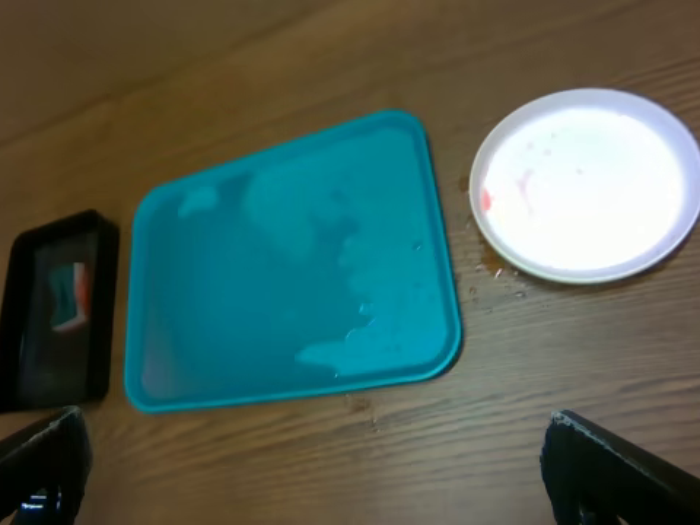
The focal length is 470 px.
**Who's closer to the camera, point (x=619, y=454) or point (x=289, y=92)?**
point (x=619, y=454)

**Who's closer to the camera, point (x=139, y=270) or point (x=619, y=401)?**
point (x=619, y=401)

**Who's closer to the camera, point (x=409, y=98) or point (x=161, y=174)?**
point (x=409, y=98)

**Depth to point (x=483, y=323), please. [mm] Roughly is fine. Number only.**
456

